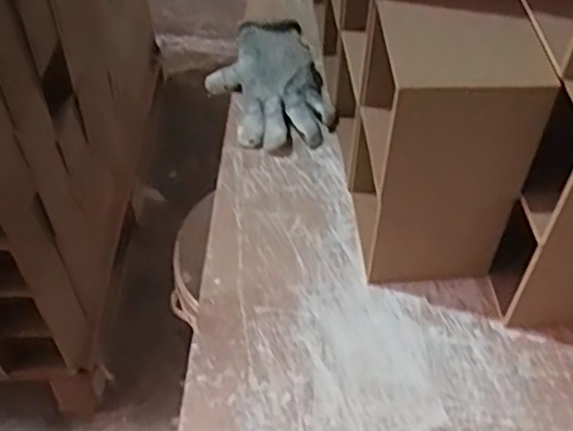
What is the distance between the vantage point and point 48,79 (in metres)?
1.061

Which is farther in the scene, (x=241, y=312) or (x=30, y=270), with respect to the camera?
(x=30, y=270)

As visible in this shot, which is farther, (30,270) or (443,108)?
(30,270)

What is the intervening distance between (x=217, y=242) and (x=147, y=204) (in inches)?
37.18

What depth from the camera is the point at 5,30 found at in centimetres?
89.6

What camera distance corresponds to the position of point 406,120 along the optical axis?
47.1 cm

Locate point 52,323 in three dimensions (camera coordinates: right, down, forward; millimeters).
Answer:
(-372, 172, 1126)

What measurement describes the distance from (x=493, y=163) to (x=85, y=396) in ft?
3.171

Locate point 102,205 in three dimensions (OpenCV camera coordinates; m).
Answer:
(-0.359, -0.019, 1.371)

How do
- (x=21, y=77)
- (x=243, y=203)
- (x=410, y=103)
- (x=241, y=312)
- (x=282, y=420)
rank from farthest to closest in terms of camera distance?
(x=21, y=77) > (x=243, y=203) > (x=241, y=312) > (x=282, y=420) > (x=410, y=103)

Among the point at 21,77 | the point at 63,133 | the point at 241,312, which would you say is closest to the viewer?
the point at 241,312

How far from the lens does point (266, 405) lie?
536 millimetres

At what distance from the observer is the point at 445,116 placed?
469 mm

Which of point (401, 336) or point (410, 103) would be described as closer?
point (410, 103)

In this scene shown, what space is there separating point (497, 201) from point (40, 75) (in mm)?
754

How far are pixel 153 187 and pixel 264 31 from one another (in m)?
0.850

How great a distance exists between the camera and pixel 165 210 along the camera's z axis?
1644 millimetres

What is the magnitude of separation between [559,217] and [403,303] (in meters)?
0.169

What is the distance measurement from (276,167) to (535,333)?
0.290 m

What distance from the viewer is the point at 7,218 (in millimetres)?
966

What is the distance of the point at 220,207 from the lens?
672mm

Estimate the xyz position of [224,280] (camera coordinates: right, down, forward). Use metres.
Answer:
(-0.054, 0.056, 0.611)

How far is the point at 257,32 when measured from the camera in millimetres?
784
